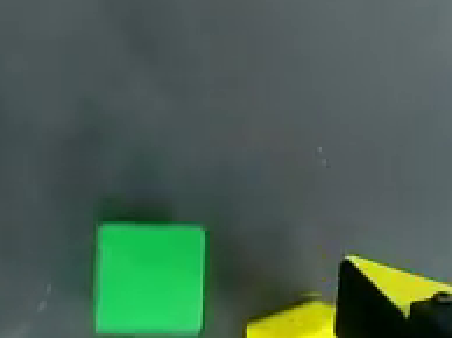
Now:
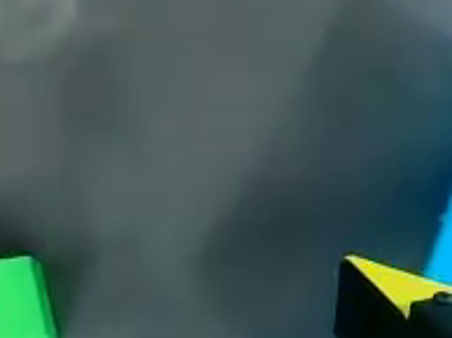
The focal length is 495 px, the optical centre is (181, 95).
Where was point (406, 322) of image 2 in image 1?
on the gripper
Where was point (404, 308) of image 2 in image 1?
on the gripper
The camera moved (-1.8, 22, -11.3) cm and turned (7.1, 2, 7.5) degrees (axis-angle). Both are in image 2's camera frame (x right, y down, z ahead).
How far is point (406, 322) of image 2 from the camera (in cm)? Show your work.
In image 1: it moves with the camera, so can't triangulate
Depth ≈ 7.5 cm
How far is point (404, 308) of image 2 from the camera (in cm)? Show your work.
In image 1: it moves with the camera, so can't triangulate
Depth ≈ 7.8 cm
